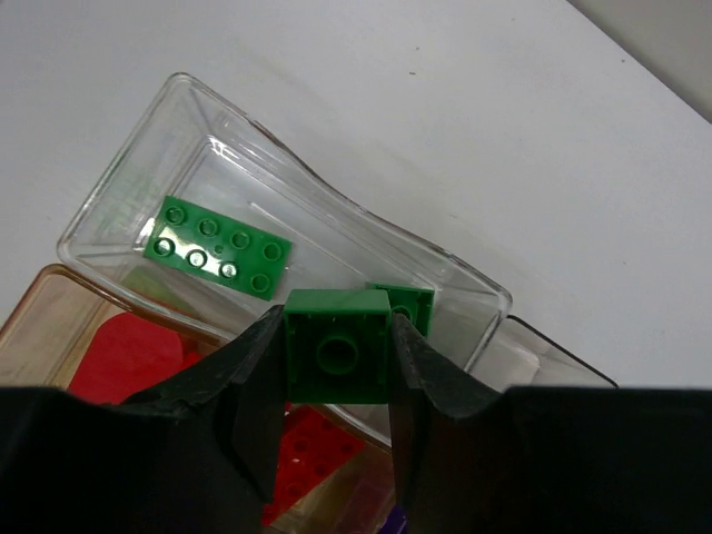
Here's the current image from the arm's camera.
Q: Camera-to-square green lego seen at (337, 334) range, in mm? No need to be exact.
A: 127 mm
Q: Camera-to-flat green lego seen at (217, 246) range, in mm? No need to be exact.
A: 211 mm
Q: Camera-to-spot at pixel (10, 364) range, in mm? No need to be exact.
A: 168 mm
Q: Camera-to-spot at pixel (309, 287) range, in mm? No need to be exact.
A: 235 mm
Q: Camera-to-spot at pixel (497, 386) range, in mm? No need to be exact.
A: 259 mm
Q: Camera-to-spot at pixel (620, 345) range, in mm? No need to be exact.
A: 273 mm
Q: How much is the distance from the flat green lego seen at (217, 246) to the square green lego seen at (337, 334), in mm? No need to be exact.
A: 108 mm
